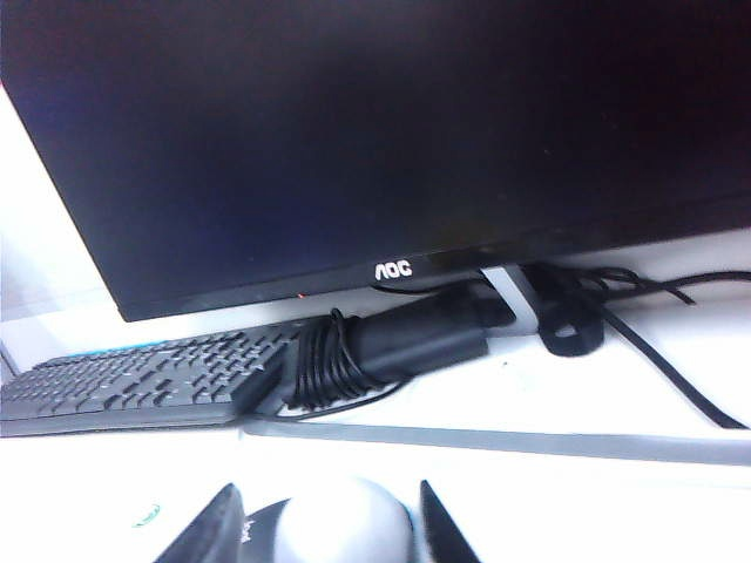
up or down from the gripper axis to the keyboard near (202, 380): down
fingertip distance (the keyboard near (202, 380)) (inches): 14
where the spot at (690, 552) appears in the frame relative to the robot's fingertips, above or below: below
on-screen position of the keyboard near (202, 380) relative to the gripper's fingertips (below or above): above
